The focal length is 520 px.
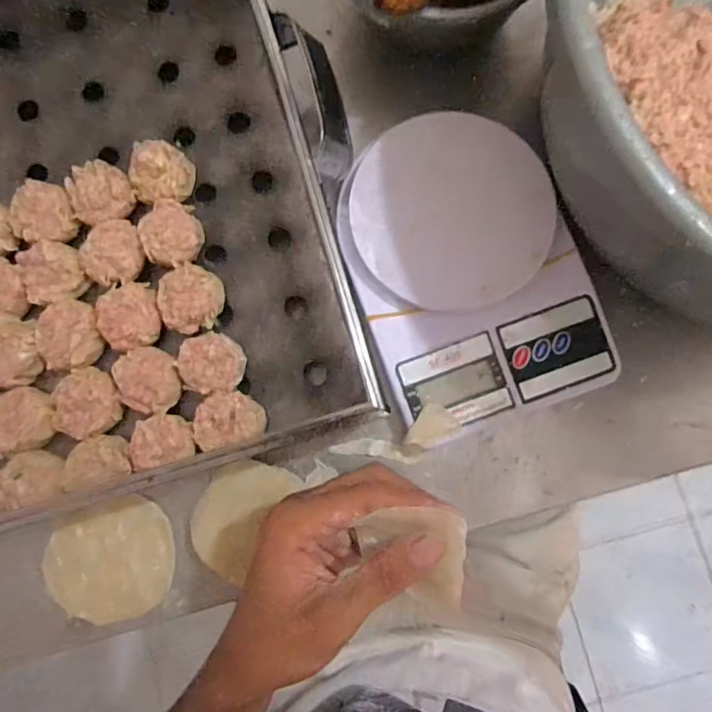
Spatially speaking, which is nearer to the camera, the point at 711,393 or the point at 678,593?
the point at 711,393

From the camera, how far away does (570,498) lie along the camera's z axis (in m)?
0.373

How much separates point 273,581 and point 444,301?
0.198 meters

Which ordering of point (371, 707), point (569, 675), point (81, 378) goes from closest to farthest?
point (81, 378) → point (371, 707) → point (569, 675)

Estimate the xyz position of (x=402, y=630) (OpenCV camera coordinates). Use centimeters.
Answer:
(4.2, 24.8, 47.4)

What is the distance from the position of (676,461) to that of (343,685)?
0.330 meters

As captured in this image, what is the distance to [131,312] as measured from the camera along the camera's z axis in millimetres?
342

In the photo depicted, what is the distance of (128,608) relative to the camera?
1.172 feet

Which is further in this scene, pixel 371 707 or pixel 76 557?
pixel 371 707

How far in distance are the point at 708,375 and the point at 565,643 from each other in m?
0.980

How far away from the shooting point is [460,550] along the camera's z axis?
26.3 centimetres

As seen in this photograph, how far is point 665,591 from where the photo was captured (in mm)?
1149

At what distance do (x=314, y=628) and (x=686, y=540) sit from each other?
3.872ft

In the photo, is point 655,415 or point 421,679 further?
point 421,679

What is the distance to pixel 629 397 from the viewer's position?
1.211 ft

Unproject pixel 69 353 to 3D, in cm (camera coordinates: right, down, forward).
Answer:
(-19.0, -0.2, 34.4)

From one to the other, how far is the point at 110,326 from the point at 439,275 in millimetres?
220

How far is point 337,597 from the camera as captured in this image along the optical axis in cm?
25.2

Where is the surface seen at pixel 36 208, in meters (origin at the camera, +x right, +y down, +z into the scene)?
(-0.218, -0.101, 0.354)

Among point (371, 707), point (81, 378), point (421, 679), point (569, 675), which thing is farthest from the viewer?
point (569, 675)

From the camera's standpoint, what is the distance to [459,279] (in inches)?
13.74

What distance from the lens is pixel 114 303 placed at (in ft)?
1.122

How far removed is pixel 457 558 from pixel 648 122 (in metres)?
0.294
